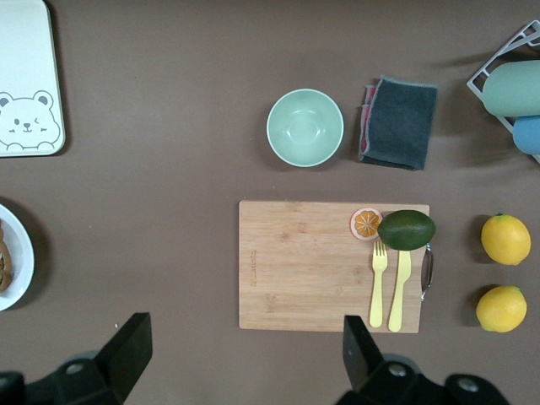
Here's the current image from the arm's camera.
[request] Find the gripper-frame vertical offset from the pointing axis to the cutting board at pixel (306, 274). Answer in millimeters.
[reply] It's 115 mm down.
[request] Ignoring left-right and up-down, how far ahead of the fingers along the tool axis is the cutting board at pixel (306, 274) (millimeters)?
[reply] Approximately 410 mm.
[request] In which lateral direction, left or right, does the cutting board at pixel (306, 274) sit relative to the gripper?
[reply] My answer: right.
